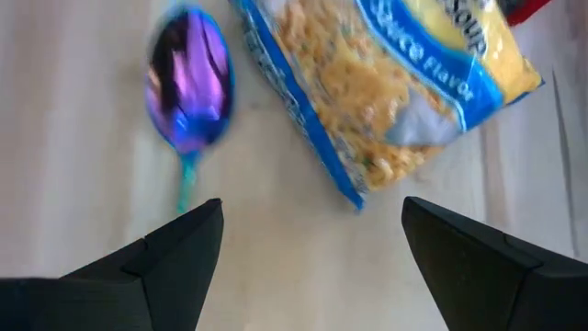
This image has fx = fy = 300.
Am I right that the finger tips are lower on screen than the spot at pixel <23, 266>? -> no
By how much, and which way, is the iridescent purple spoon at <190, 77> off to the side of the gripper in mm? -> left by 56 millimetres
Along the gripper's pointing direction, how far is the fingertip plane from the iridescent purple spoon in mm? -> 40 millimetres
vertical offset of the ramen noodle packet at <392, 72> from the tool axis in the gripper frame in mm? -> up by 48 millimetres
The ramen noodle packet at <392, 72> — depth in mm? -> 125 millimetres
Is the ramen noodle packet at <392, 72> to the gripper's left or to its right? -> right
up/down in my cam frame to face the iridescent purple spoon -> up
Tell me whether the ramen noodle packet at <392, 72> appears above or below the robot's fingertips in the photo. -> above
